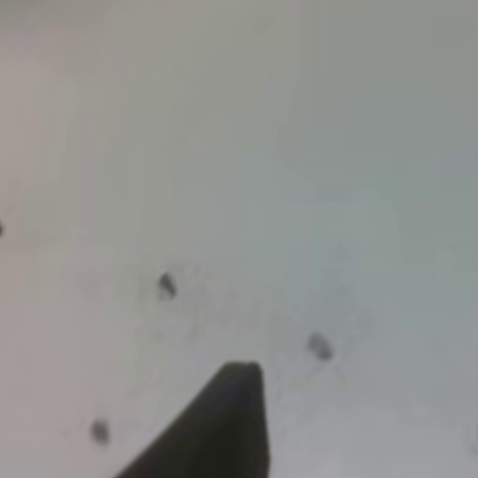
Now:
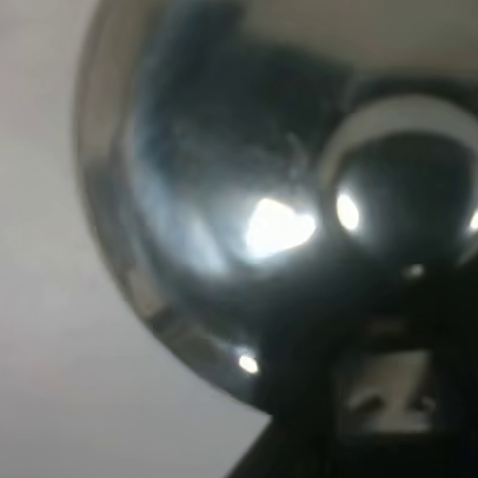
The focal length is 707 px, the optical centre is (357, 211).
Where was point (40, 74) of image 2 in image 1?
out of view
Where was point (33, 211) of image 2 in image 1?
out of view
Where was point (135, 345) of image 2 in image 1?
out of view
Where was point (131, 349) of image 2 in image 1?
out of view
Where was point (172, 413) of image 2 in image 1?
out of view
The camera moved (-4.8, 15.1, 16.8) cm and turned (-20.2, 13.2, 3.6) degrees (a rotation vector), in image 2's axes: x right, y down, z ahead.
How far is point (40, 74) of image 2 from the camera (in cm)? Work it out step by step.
In image 1: out of view, so can't triangulate
Depth ≈ 17.2 cm
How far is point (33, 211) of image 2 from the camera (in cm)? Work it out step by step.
In image 1: out of view, so can't triangulate
Depth ≈ 18.3 cm
